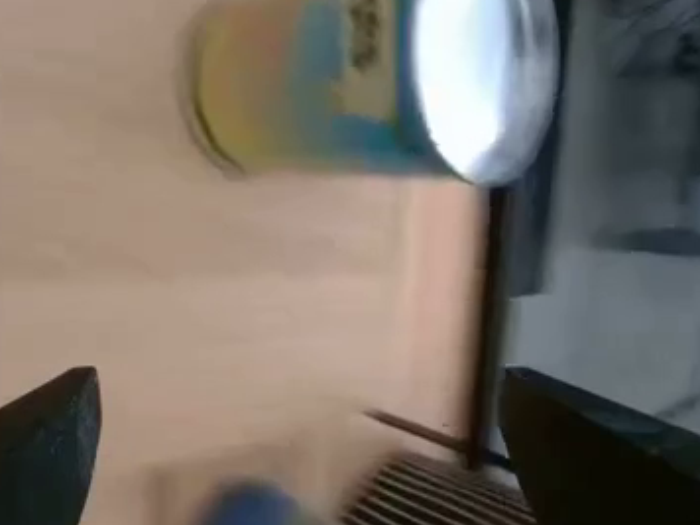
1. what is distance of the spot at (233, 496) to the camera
Estimated at 287 mm.
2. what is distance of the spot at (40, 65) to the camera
Estimated at 182 mm.
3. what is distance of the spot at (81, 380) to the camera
Estimated at 93 mm.
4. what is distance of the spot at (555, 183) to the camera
Estimated at 2381 mm.
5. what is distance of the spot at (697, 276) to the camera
Estimated at 3090 mm.
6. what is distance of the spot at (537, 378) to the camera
Estimated at 104 mm.
